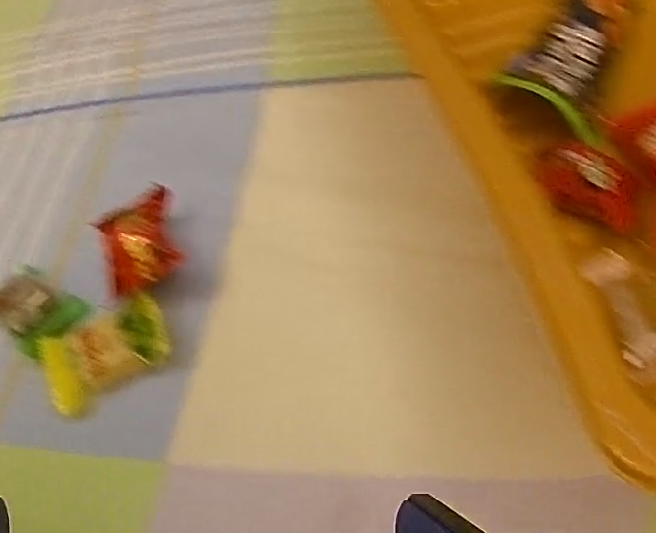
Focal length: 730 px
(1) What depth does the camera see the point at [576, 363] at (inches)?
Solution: 5.7 in
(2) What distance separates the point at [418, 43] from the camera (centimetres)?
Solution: 21.2 cm
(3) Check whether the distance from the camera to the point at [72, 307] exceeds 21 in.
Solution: No
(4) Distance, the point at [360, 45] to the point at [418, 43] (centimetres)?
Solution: 11.6 cm
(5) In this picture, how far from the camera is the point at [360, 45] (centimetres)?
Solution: 32.3 cm
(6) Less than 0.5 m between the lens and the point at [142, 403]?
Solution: Yes
